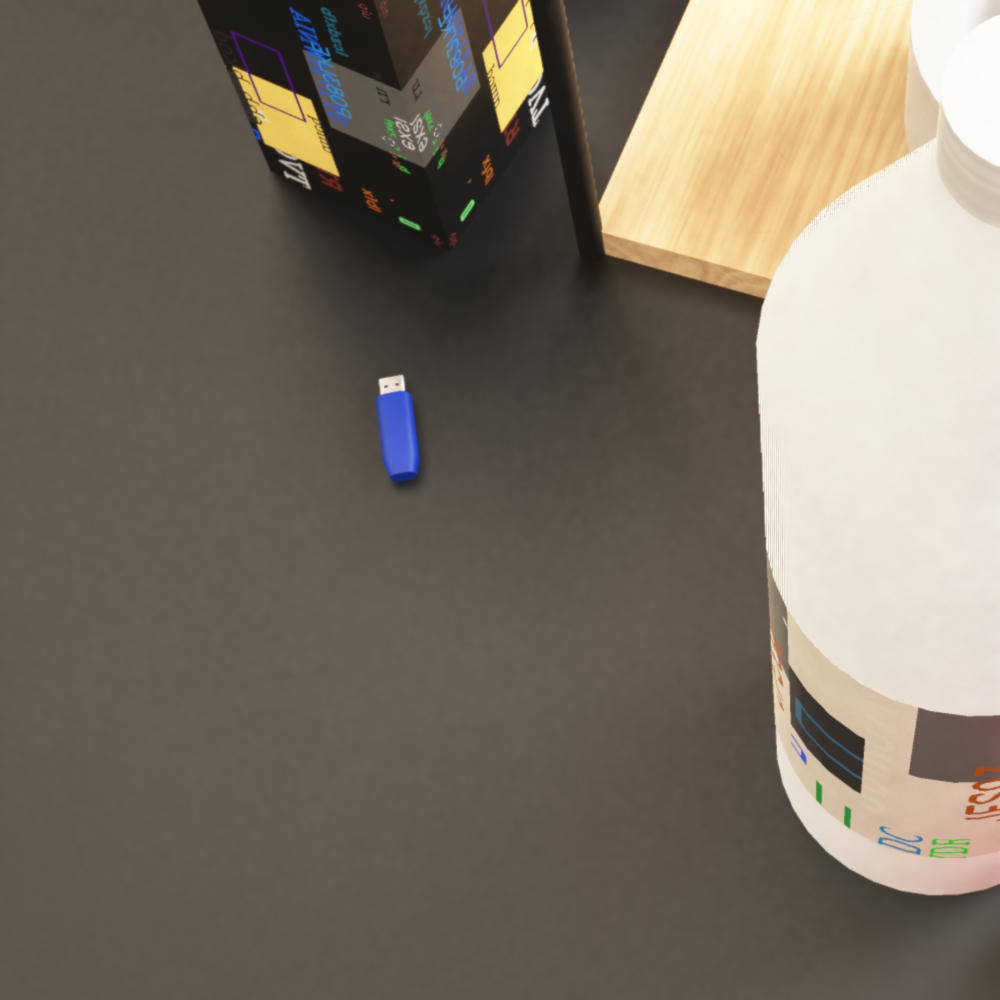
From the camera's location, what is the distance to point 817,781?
1.688 ft

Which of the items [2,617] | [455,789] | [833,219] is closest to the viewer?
[833,219]

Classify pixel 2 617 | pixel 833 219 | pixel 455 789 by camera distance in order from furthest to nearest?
1. pixel 2 617
2. pixel 455 789
3. pixel 833 219

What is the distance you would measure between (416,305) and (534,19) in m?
0.136

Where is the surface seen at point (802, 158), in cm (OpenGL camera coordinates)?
(9.7, 11.0, -64.6)

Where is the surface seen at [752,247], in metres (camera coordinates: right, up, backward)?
(0.080, 0.080, -0.635)

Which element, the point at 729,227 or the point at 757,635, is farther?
the point at 729,227

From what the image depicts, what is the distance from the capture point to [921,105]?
607 millimetres

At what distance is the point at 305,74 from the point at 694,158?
130 mm

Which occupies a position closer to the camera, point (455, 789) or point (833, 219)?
point (833, 219)

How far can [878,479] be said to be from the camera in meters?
0.346

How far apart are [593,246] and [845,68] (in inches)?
4.04

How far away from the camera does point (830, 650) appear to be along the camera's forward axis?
420 millimetres

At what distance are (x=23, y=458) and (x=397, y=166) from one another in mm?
155

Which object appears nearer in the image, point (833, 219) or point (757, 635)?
point (833, 219)

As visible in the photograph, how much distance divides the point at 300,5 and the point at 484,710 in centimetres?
21.1

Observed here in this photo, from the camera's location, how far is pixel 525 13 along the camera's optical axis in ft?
2.086

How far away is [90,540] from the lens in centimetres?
63.9

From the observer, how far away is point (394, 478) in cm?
62.9

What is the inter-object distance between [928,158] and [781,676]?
189 mm

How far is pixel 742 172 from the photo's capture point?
2.122 feet

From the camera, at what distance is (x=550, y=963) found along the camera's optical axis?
56.3 centimetres

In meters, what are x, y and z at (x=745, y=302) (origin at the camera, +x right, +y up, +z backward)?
(0.078, 0.063, -0.642)
